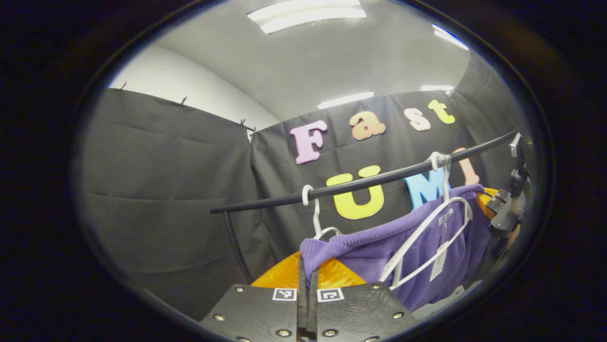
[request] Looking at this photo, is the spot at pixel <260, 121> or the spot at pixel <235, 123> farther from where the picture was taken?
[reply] the spot at pixel <260, 121>
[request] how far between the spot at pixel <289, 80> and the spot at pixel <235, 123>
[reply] 121.9 centimeters
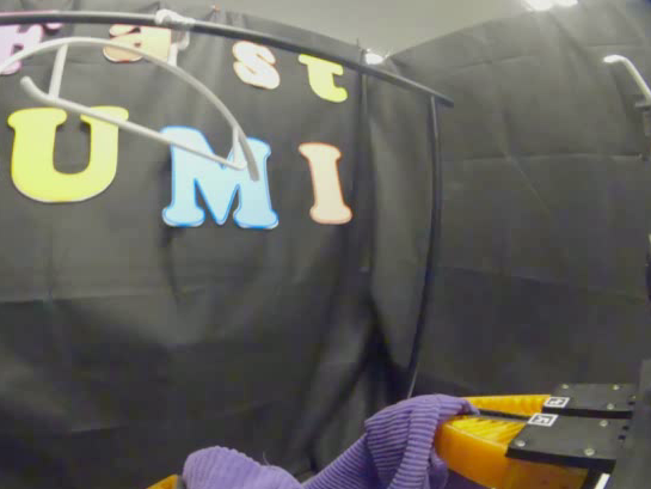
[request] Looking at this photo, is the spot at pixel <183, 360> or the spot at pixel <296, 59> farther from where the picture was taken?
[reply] the spot at pixel <296, 59>
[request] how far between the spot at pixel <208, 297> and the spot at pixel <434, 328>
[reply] 72.9 centimeters
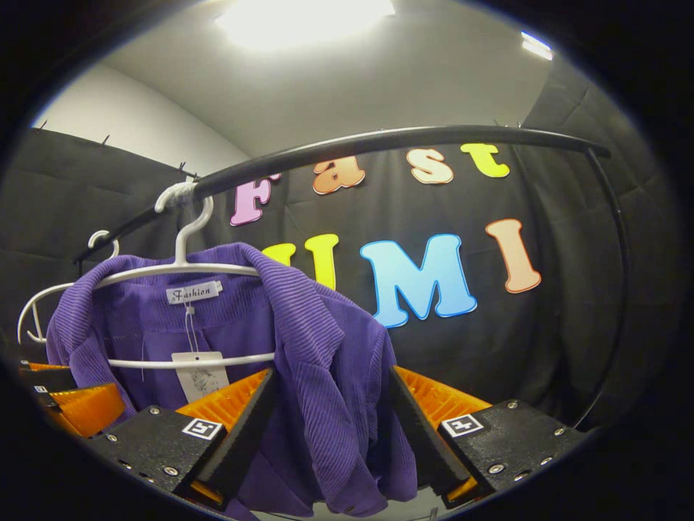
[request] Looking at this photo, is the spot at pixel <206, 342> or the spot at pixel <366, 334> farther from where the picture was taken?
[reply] the spot at pixel <366, 334>
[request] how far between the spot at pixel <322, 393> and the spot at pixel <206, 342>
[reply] 12.4 centimeters
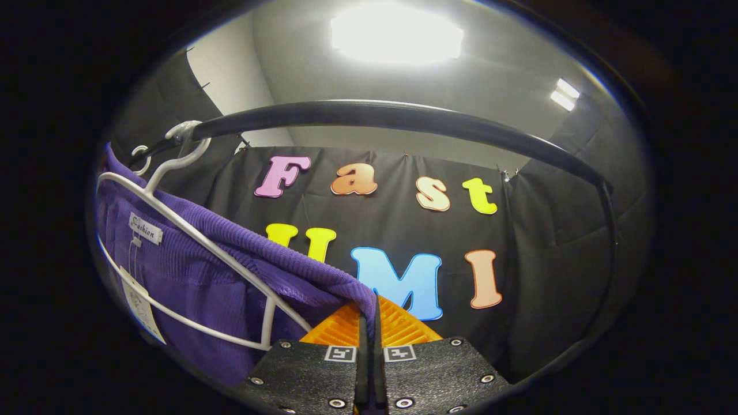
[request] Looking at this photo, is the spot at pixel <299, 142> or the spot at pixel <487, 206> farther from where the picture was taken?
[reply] the spot at pixel <299, 142>
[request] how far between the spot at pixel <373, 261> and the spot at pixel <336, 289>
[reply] 56.3 centimeters
